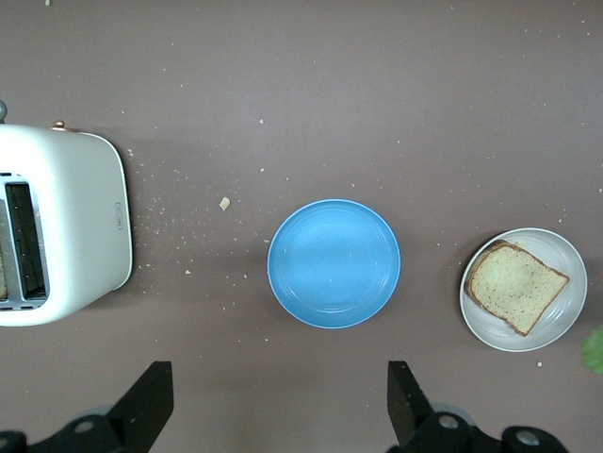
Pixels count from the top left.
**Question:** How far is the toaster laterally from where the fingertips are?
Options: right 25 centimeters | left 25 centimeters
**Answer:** left 25 centimeters

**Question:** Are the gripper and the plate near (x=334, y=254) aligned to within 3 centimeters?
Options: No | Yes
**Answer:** No

